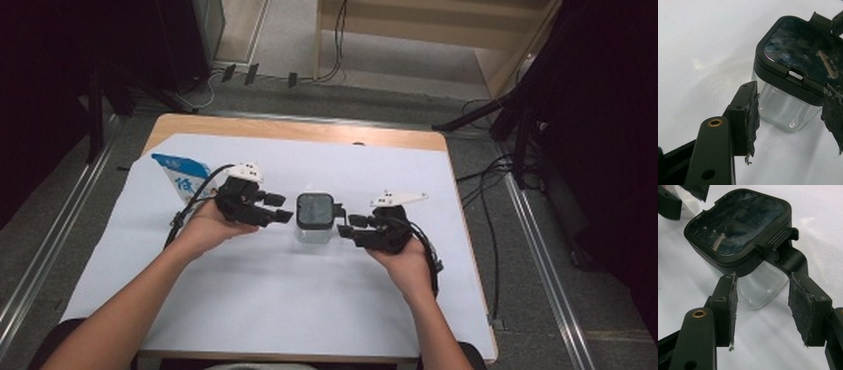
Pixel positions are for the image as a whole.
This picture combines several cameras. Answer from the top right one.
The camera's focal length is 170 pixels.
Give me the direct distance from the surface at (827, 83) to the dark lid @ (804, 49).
5.2 centimeters
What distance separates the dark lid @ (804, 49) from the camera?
13.7 centimeters
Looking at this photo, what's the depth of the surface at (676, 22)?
26.4 centimeters
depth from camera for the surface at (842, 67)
13.1 centimeters
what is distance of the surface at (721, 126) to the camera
7.2 centimeters
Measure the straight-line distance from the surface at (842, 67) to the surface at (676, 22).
24.4 centimeters
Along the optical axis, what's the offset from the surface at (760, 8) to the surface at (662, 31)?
-6.7 centimeters
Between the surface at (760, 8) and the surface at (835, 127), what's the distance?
29.7 centimeters
